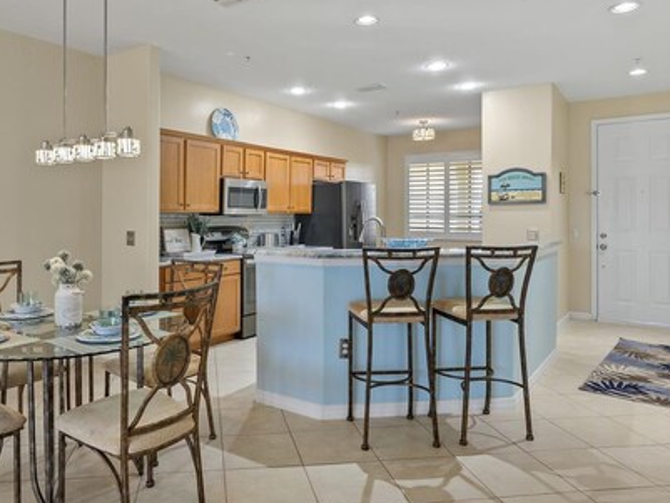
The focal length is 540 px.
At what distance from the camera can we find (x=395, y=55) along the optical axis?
15.3 ft

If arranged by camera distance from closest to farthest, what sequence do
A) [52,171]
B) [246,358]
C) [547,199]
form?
[52,171]
[246,358]
[547,199]

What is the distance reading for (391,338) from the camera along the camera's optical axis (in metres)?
3.59

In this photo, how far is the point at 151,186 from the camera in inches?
166

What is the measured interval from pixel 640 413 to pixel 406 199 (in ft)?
18.4

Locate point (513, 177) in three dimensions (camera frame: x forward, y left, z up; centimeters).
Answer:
(601, -188, 80)

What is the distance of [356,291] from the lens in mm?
3538

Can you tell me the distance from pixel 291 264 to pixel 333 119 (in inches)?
178

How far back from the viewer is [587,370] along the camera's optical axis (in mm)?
4850

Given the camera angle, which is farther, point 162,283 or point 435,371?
point 162,283

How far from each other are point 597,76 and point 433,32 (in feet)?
7.80

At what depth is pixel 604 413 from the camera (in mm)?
3815

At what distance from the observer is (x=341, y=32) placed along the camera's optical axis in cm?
404

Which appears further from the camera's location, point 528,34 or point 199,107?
point 199,107

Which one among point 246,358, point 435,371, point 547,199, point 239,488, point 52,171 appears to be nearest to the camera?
point 239,488

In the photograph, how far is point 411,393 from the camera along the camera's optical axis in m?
3.58

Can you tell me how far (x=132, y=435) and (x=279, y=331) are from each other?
5.61ft

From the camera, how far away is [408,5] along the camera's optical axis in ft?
11.8

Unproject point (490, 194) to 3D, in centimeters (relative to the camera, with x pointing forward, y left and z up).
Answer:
(614, -167, 64)

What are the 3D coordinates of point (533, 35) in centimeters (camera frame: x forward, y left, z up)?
(428, -151, 167)

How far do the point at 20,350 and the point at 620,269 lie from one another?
263 inches

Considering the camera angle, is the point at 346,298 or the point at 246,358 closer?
the point at 346,298

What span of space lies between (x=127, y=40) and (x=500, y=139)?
3989 mm
